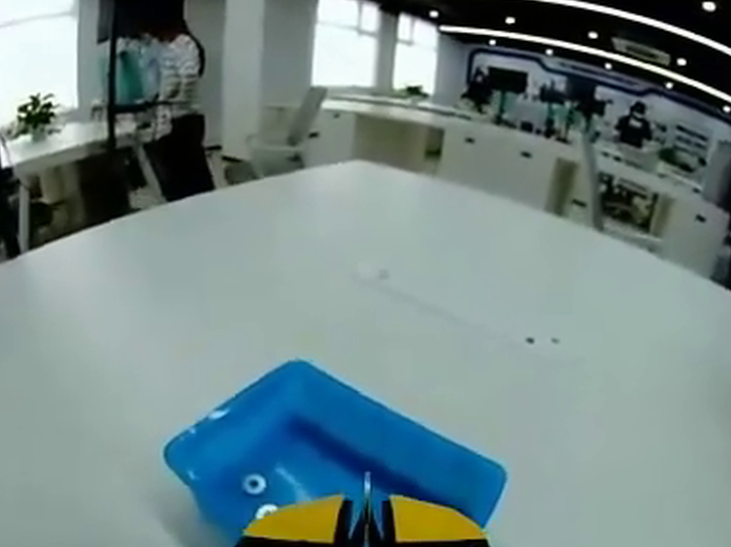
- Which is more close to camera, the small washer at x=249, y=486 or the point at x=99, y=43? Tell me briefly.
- The small washer at x=249, y=486 is nearer.
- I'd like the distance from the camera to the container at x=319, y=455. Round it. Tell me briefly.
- The camera is 0.3m from the container at x=319, y=455.
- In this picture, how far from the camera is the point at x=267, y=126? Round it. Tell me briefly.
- I'd say 3.7m.
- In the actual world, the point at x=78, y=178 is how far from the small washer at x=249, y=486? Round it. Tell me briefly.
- About 2.8m apart.
